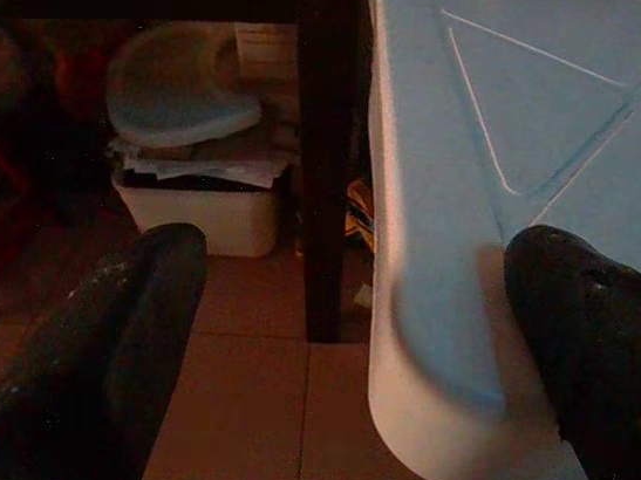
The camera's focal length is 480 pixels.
Depth to point 529,265, please.
1. 5.2 centimeters 2. 2.0 centimeters 3. 8.5 centimeters 4. 3.2 centimeters
Answer:
3
I'm trying to figure out if point 448,153 or point 163,175 is closer to the camera. Which?
1. point 163,175 2. point 448,153
Answer:
2
How far from the camera would you say point 256,409 is?
1. 76.9 centimeters 2. 39.3 centimeters
Answer:
1
